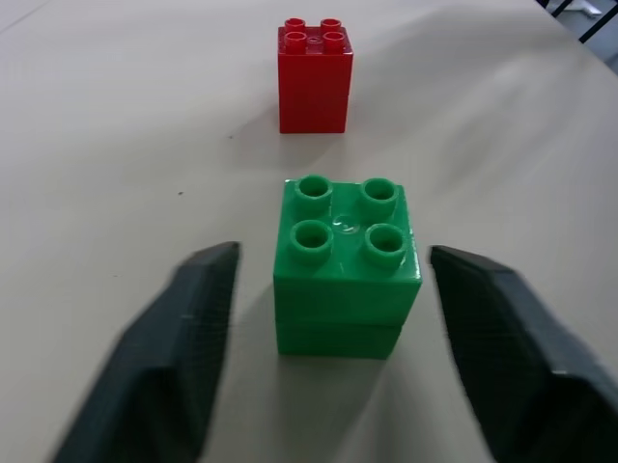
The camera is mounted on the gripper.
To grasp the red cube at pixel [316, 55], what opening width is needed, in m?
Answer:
Approximately 0.031 m.
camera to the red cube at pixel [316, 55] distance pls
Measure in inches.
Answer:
Approximately 6.2 in.
